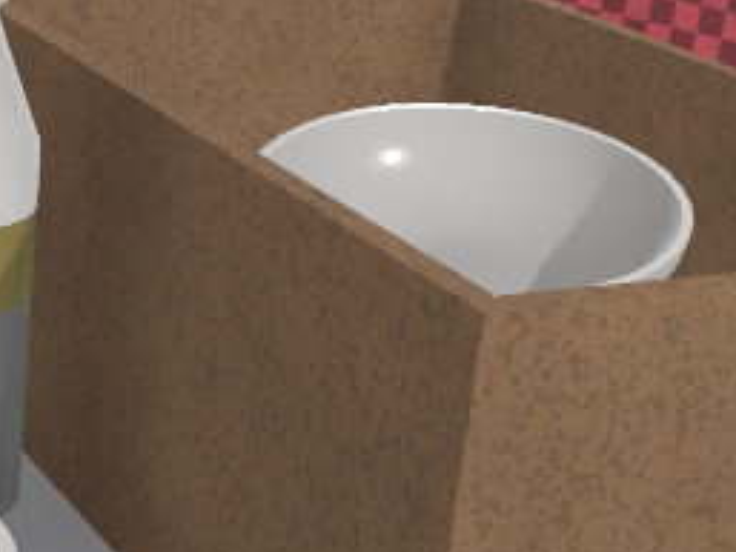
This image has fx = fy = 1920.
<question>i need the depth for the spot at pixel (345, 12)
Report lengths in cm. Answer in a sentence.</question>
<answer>The depth is 65.7 centimeters.</answer>
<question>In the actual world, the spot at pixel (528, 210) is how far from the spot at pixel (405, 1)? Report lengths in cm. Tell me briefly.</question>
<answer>Roughly 13.0 centimeters in a straight line.</answer>
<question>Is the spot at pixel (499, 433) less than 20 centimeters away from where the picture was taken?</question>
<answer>Nope</answer>
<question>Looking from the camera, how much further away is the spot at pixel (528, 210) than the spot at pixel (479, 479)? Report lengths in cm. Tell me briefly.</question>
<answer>Around 20.9 centimeters deeper.</answer>
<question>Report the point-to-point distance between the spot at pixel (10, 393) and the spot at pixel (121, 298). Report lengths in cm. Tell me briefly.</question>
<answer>Best guess: 3.8 centimeters.</answer>
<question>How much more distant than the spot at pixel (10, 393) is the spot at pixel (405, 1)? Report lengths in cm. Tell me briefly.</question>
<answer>By about 20.4 centimeters.</answer>
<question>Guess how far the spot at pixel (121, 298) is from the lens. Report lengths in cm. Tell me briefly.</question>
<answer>Looks like 48.0 centimeters.</answer>
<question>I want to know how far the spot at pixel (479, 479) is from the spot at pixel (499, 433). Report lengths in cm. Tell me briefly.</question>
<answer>Estimated: 0.9 centimeters.</answer>
